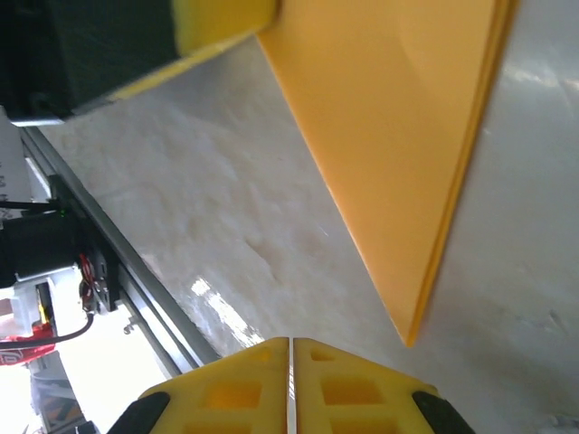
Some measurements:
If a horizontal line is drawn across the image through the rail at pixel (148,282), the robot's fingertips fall below it.
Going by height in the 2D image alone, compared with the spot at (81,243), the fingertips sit lower.
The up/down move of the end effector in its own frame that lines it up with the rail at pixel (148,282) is 3.4 in down.
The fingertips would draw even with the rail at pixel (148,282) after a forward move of 6.0 in.
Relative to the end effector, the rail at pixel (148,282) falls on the left.
